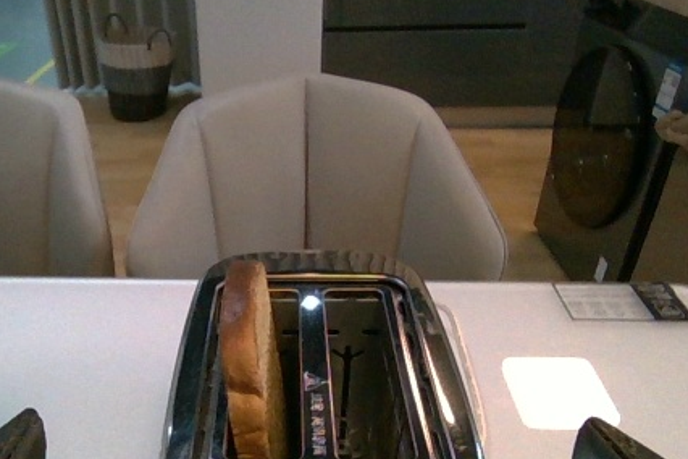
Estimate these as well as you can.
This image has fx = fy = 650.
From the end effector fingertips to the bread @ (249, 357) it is 8 inches.
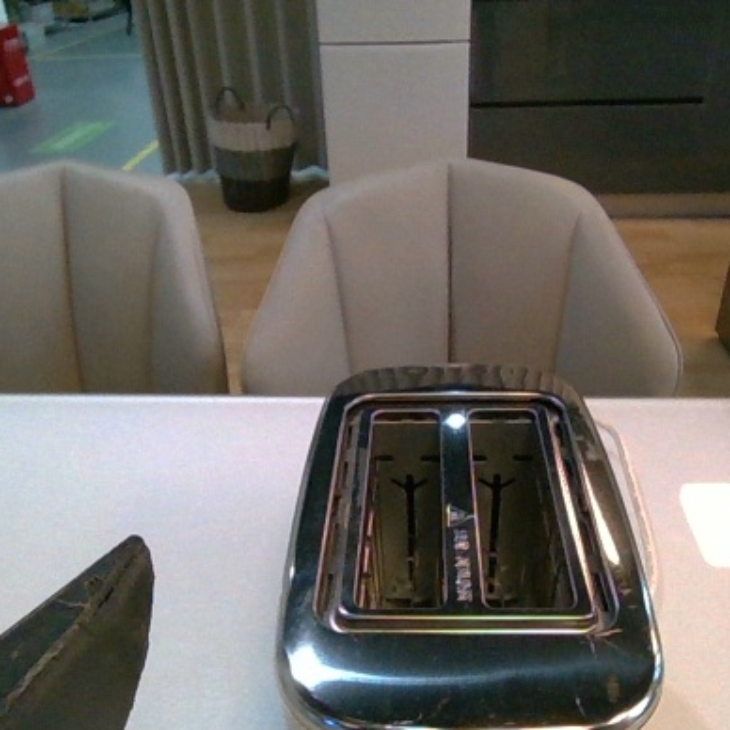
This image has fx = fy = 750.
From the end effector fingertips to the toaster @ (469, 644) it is 8 inches.
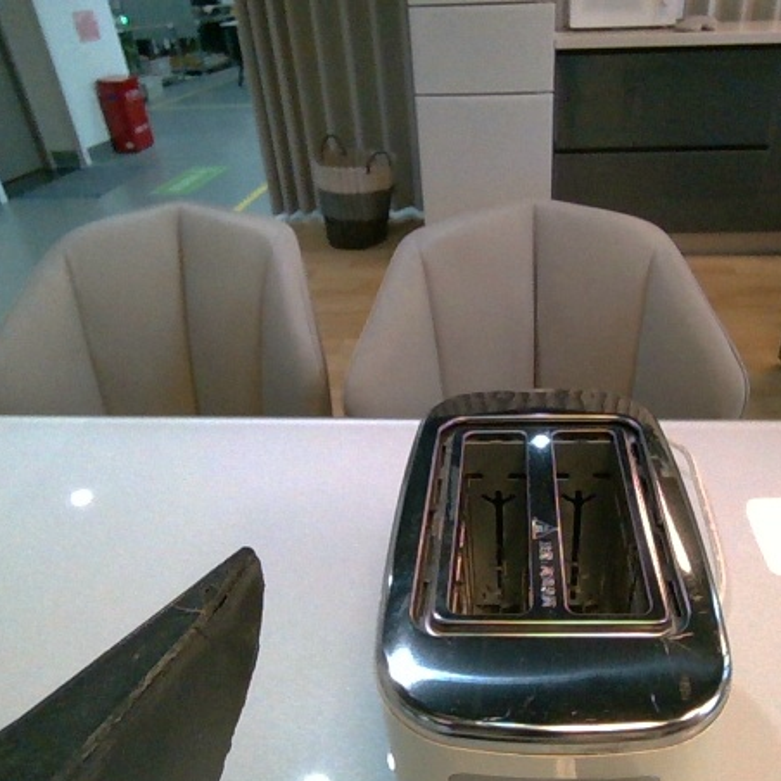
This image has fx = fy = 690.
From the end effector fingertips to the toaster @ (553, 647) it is 8 inches.
